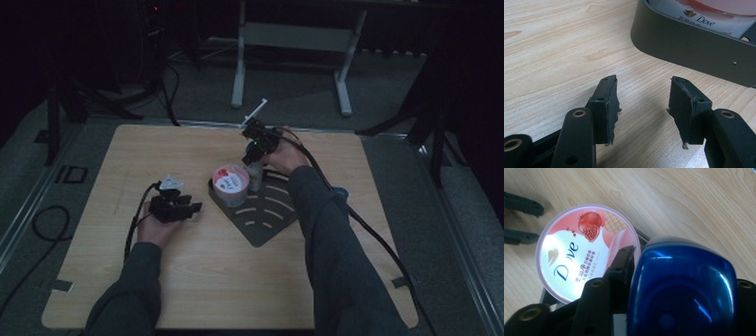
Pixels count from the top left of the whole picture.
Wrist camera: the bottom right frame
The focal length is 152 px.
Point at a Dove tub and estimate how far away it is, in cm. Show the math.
Position in the image: (587, 252)
Endpoints: (539, 274), (627, 220)
Span in pixels = √((627 - 539)² + (274 - 220)²) = 103 px
True span ≈ 9.3 cm
Depth = focal length × true span / span in pixels = 152 × 9.3 / 103 = 13.7 cm
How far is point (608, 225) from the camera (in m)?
0.144
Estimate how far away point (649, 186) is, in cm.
22.4
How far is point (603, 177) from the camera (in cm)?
22.4
